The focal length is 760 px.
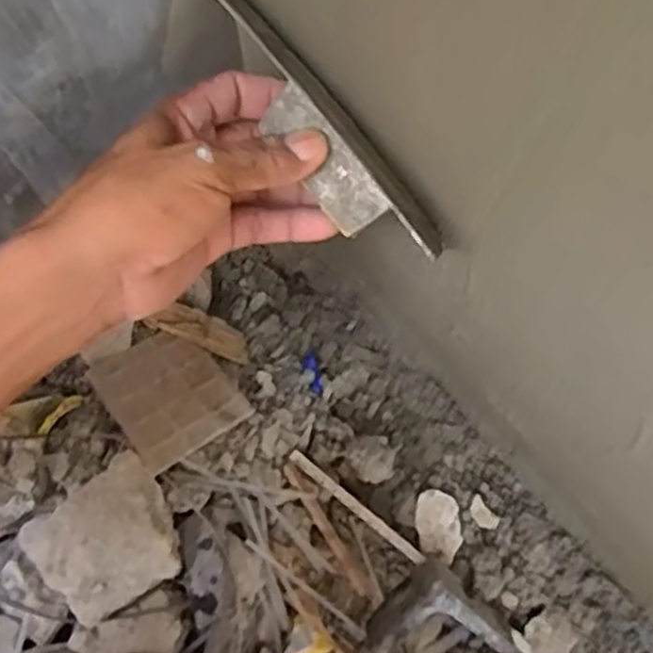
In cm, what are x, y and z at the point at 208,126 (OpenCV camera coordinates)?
(-5.6, -9.5, 34.9)

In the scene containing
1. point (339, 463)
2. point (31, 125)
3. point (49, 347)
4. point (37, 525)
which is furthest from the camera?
point (339, 463)

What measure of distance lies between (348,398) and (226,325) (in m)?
0.116

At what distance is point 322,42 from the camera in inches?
14.42

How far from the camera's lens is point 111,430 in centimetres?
57.2

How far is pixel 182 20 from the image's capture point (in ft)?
1.200

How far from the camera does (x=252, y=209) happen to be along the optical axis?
0.374m

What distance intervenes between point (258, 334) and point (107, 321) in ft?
1.069

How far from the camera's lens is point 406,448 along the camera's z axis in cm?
63.0

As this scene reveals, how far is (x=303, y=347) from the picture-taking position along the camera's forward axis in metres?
0.639

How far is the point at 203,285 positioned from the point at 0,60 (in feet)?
1.108

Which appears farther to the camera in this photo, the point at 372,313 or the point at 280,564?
the point at 372,313

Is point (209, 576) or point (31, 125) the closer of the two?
point (31, 125)

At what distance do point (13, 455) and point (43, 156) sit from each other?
0.774 feet

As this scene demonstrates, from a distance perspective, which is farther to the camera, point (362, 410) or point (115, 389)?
point (362, 410)

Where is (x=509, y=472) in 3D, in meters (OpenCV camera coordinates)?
(0.141, 0.109, 0.614)

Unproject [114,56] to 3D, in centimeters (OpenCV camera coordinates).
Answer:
(-10.3, -13.1, 35.1)

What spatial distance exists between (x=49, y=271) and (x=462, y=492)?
0.413 meters

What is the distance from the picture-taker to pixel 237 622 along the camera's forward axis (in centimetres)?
54.6

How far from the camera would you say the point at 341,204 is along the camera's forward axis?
1.149 feet

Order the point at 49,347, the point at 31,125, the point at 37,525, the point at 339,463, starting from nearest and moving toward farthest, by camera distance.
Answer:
the point at 49,347, the point at 31,125, the point at 37,525, the point at 339,463

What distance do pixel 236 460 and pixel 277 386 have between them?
7.0cm

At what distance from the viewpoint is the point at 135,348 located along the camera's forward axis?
59.5 centimetres
